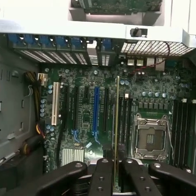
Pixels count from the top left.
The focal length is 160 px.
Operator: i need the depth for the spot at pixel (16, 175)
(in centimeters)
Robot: 22.6 centimeters
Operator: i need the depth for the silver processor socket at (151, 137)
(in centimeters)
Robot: 32.8 centimeters
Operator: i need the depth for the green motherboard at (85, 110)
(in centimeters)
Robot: 33.5 centimeters
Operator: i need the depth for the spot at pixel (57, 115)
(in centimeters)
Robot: 32.4 centimeters
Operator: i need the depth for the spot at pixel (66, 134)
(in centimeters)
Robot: 33.7 centimeters
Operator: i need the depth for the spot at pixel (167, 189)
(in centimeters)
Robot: 9.2 centimeters
